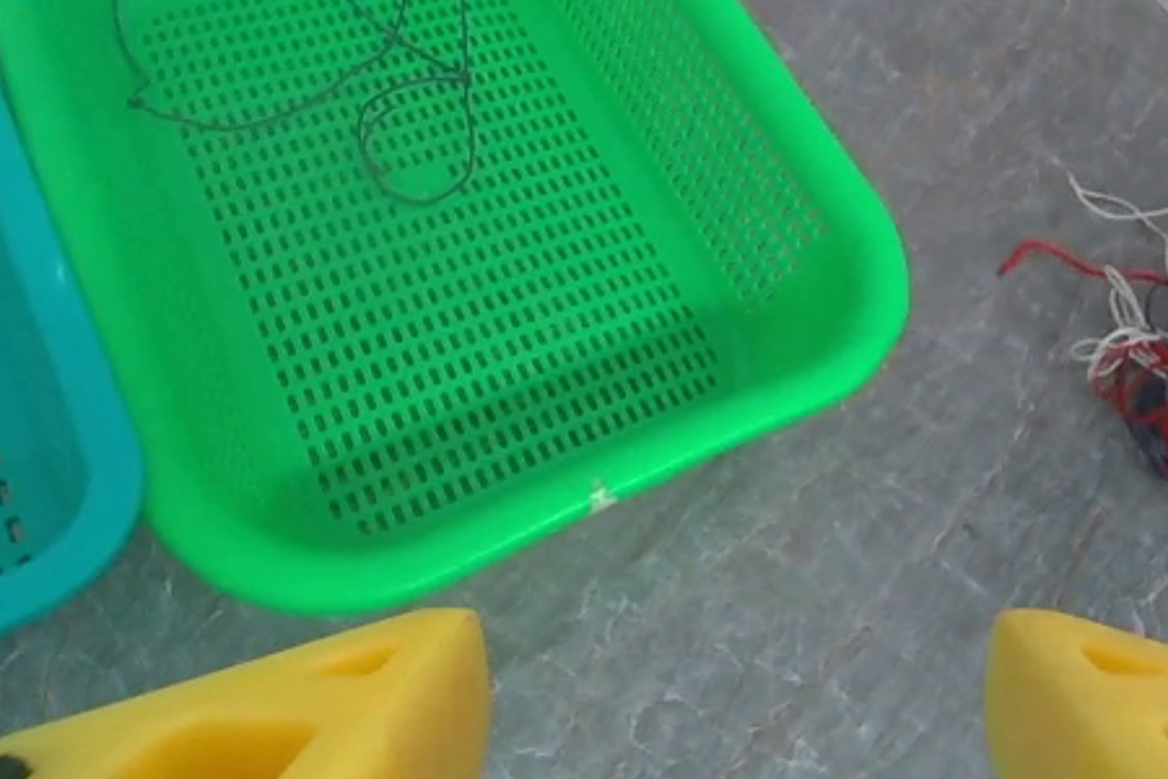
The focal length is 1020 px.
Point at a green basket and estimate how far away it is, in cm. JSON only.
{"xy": [460, 216], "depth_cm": 45.3}
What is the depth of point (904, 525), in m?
0.431
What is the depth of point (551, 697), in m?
0.363
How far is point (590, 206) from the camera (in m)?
0.470
